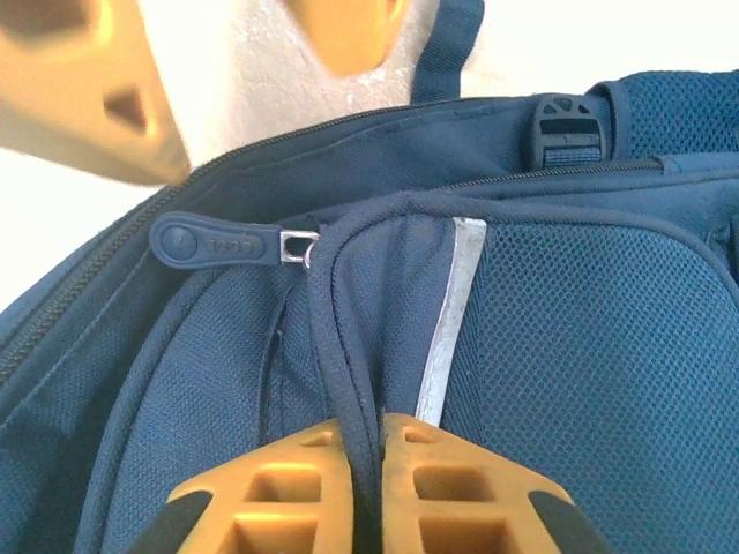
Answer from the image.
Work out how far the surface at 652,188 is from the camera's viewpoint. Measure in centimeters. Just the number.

15.2

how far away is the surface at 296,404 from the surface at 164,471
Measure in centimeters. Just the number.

3.1

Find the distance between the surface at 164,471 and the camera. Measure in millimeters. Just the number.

96

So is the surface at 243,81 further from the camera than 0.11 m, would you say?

yes

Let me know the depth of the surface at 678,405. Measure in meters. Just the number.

0.121

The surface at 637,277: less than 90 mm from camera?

no

